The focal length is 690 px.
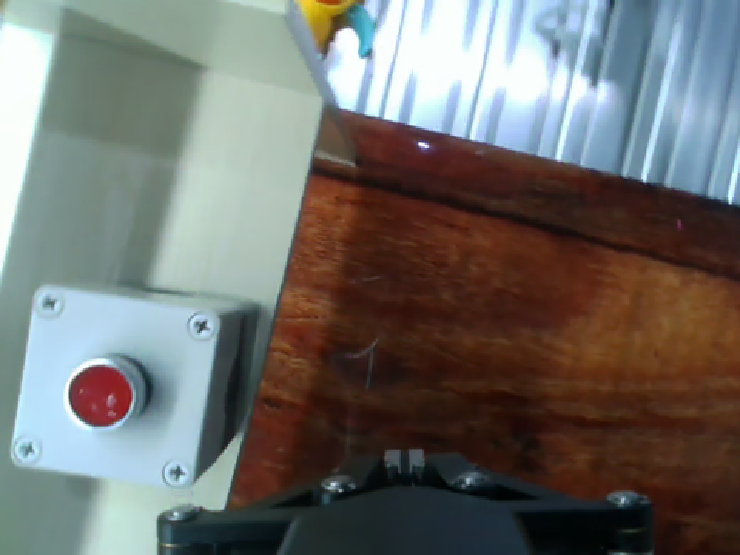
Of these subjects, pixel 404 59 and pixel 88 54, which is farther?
pixel 404 59

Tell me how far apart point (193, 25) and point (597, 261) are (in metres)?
0.43

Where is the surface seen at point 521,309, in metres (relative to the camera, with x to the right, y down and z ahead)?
(0.134, 0.028, 0.608)

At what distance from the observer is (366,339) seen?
61.3 cm

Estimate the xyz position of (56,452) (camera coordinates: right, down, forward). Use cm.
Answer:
(-12.2, 6.8, 28.3)

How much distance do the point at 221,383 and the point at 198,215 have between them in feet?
0.33

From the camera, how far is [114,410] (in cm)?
26.8

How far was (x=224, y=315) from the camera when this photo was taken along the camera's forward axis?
286 millimetres

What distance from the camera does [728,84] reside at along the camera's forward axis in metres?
0.60

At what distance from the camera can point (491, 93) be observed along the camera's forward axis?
60.9cm

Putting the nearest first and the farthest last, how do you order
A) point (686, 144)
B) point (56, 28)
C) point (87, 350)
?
point (87, 350)
point (56, 28)
point (686, 144)

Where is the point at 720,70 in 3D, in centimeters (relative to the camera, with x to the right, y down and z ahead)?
(31.2, -18.5, 60.3)

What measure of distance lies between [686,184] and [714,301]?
10.7cm

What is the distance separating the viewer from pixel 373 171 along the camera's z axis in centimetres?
61.2

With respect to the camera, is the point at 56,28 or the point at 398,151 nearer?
the point at 56,28

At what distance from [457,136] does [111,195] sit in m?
0.33

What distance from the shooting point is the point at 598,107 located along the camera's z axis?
60.6cm

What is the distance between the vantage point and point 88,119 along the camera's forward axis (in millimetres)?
359

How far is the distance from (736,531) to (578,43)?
455mm

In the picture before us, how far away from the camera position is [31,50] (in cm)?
35.9

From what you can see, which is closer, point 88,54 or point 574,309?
point 88,54

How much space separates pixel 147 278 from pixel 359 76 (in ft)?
1.07

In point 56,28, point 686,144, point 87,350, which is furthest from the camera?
point 686,144
